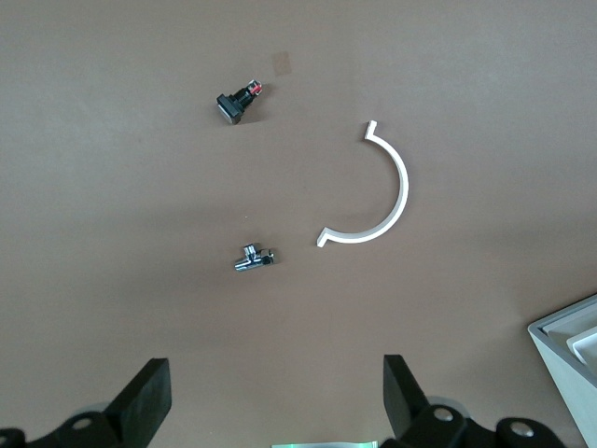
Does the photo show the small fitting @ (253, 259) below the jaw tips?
no
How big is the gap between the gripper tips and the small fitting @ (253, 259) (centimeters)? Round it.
39 centimeters
